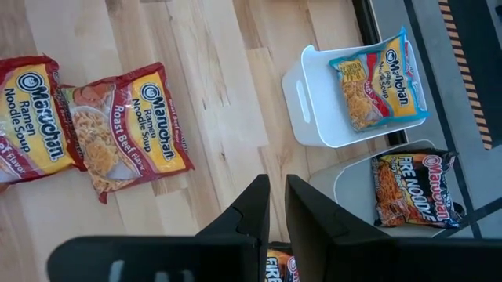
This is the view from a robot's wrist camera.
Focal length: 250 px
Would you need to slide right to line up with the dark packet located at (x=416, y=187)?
yes
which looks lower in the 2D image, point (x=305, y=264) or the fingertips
point (x=305, y=264)
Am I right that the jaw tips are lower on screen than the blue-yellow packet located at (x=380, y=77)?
yes
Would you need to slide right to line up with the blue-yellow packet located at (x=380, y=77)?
yes
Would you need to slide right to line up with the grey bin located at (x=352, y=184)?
yes
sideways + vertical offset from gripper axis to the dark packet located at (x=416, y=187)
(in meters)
right: 0.229 m, down: 0.138 m
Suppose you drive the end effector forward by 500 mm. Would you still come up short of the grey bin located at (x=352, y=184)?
no
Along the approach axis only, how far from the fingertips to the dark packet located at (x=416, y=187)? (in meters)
about 0.229 m
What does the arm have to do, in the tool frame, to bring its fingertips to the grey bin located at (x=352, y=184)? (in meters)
right: 0.153 m, down: 0.158 m, forward: 0.275 m
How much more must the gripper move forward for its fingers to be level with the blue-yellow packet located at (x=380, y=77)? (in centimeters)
about 29.6 cm
